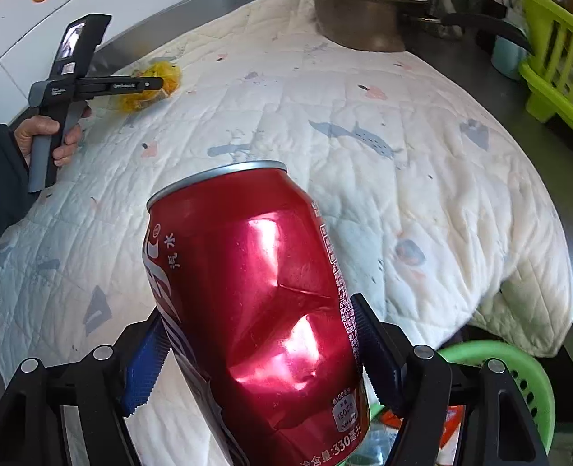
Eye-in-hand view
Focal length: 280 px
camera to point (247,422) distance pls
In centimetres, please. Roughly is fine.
Close to 7 centimetres.
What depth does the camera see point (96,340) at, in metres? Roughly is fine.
0.19 metres from the camera.
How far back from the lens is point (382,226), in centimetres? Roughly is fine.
Depth: 20 centimetres.
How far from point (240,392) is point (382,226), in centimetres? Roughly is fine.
16 centimetres or so.
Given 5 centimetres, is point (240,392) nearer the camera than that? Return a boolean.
False
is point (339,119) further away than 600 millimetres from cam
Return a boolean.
False
